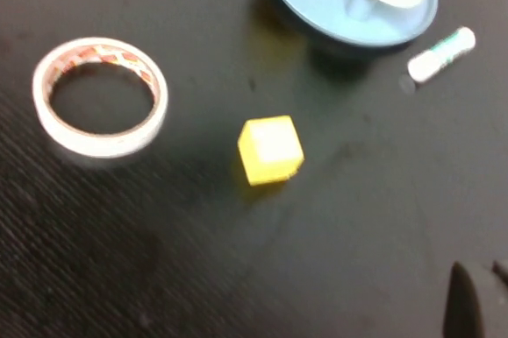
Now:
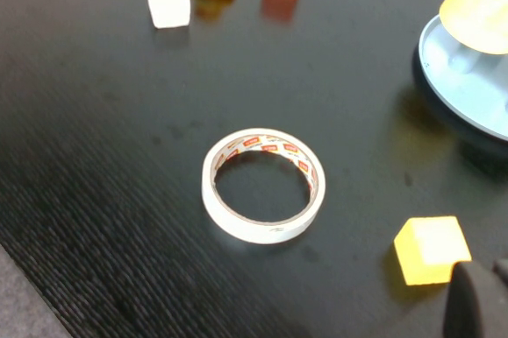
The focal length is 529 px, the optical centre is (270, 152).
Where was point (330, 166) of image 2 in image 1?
[175, 75]
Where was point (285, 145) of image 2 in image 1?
[124, 55]
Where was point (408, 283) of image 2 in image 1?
[250, 182]
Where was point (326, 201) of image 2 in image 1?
[170, 110]
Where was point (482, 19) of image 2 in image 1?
out of view
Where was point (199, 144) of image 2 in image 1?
[28, 58]
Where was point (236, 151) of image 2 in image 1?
[72, 64]
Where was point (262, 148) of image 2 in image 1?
[101, 59]
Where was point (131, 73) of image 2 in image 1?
out of view
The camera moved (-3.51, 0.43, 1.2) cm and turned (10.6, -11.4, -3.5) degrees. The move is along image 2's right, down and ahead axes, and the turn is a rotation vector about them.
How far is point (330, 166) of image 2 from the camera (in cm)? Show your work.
Same point in image 1: (175, 75)
Lens distortion: small
Corrected for the turn = (175, 75) rotated by (-10.6, 11.4, 3.5) degrees = (284, 172)
Shift in x = 284 - 330 = -46 px
Pixels from centre = 284 - 270 = 14 px
Depth = (focal length * move right - pixels from centre * move ahead) / shift = (529 * (-3.51) - 14 * 1.2) / (-46) = (-1856.79 - 16.8) / (-46) = -1873.59 / (-46) = 40.7 cm
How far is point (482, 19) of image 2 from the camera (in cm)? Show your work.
Same point in image 1: out of view, so can't triangulate
Depth by eye ≈ 42.0 cm
